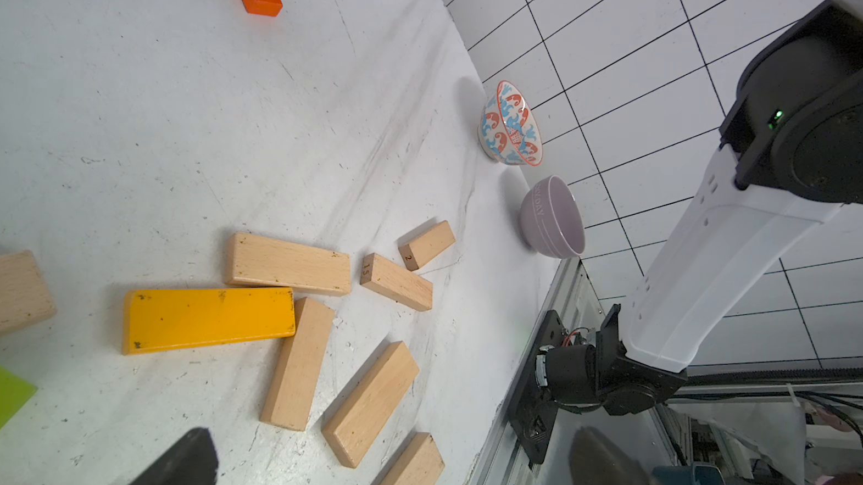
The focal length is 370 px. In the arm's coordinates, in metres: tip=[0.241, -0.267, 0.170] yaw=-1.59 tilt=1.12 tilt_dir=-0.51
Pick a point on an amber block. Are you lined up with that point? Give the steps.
Amber block: at (208, 319)
Going straight down, the gripper lands at: (182, 435)
Gap right in the picture ≈ -0.003 m
Gap up in the picture ≈ 0.054 m
Picture right, in the arm's axes = (cos(yaw), sin(yaw)) = (cos(-1.59), sin(-1.59)) = (-0.019, -1.000)
Picture up, in the arm's axes = (-sin(yaw), cos(yaw)) = (1.000, -0.019)
Move = gap right × picture right + gap up × picture up = -0.003 × (-0.019, -1.000) + 0.054 × (1.000, -0.019) = (0.054, 0.002) m
New position = tip + move = (0.241, -0.267) + (0.054, 0.002) = (0.295, -0.265) m
Length of the move = √(0.054² + 0.002²) = 0.054 m
Lined up (within 0.02 m)? 0.054 ≥ 0.02, so no
